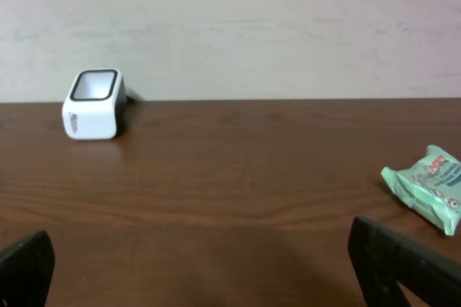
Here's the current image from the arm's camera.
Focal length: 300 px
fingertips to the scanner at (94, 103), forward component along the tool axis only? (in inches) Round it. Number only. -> 14
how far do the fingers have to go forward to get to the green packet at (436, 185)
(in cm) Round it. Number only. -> 19
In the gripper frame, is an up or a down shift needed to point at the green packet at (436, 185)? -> down
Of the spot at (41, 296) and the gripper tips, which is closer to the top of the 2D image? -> the gripper tips
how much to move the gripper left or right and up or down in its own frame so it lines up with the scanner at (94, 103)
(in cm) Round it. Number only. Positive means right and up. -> (-16, -6)
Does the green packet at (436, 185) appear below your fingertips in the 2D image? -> no
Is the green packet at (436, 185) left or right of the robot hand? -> right
